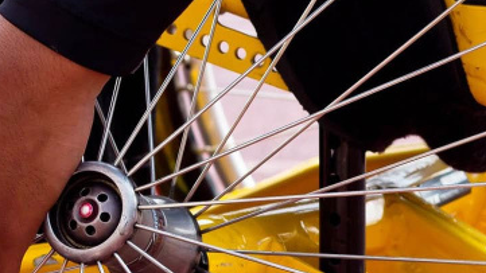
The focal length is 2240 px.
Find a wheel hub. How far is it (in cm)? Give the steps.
Pixel: (124, 231)
Edges: (61, 197), (197, 270)
Apparent span = √((197 − 61)² + (270 − 197)²) = 154 px
Real span ≈ 7.7 cm
Depth = focal length × real span / apparent span = 2240 × 7.7 / 154 = 112.0 cm
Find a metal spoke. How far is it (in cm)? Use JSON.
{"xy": [361, 192], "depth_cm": 116.7}
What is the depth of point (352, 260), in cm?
122.3
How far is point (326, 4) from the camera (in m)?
1.112
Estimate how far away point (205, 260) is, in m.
1.203
